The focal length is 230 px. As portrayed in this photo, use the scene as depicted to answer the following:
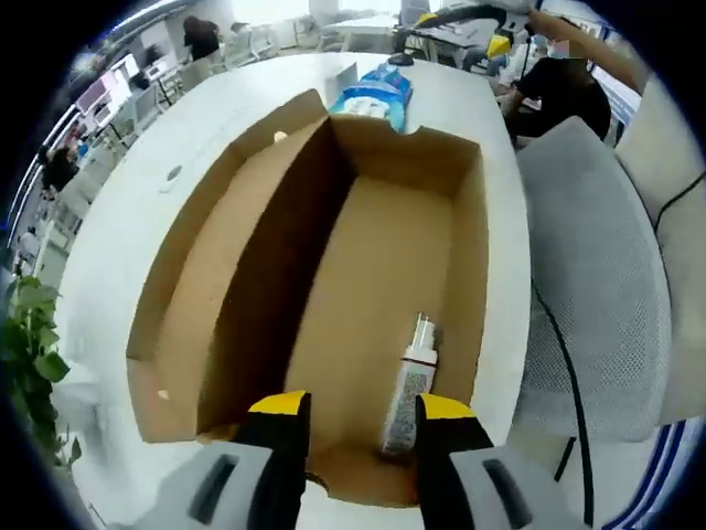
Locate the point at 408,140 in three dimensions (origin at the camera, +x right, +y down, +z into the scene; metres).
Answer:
(0.043, -0.143, 0.191)

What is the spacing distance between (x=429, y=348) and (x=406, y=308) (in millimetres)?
47

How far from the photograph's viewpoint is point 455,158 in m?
0.195

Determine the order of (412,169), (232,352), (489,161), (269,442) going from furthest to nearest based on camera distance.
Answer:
(489,161) > (412,169) > (232,352) > (269,442)

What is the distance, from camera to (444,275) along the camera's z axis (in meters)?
0.222

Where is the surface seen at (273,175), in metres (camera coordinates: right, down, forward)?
(-0.076, -0.093, 0.166)

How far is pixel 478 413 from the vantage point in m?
0.182

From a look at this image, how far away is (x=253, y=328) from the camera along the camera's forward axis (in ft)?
0.516

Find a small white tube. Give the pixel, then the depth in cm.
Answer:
(409,385), 16.3 cm

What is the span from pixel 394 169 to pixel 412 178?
0.074ft

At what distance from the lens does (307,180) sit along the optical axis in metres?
0.188

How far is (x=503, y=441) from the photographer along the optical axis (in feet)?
0.556

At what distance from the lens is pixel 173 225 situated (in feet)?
0.624

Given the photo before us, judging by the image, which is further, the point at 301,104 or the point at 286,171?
the point at 301,104

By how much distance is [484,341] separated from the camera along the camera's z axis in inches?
8.00

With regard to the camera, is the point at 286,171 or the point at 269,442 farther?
the point at 286,171

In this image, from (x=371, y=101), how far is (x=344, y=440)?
43.3 centimetres

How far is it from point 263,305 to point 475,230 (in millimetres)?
175

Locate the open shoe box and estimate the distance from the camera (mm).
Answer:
(319, 298), 214 mm
